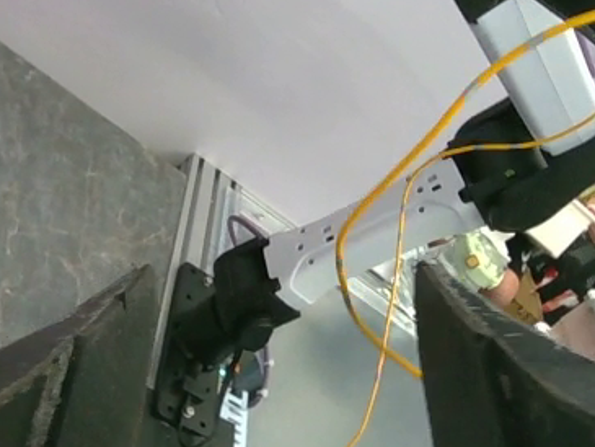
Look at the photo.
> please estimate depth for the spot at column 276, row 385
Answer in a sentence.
That's 759 mm.
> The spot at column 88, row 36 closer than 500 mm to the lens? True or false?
False
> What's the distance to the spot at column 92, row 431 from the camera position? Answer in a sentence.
Its depth is about 102 mm.
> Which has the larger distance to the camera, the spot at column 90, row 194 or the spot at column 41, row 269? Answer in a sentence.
The spot at column 90, row 194 is deeper.
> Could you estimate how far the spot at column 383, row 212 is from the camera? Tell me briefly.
Maybe 559 mm.
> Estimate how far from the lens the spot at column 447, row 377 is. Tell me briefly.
118 mm.
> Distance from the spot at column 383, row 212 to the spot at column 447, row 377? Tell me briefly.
Best guess: 445 mm.
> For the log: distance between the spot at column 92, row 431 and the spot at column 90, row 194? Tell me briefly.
Looks like 635 mm.
